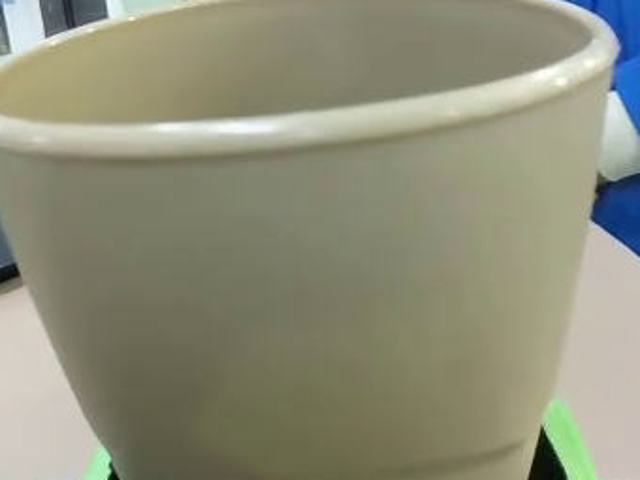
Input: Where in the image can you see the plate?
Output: Not in view.
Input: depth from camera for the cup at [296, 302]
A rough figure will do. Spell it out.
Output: Two inches.
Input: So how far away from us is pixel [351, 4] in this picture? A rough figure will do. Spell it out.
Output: Five inches.
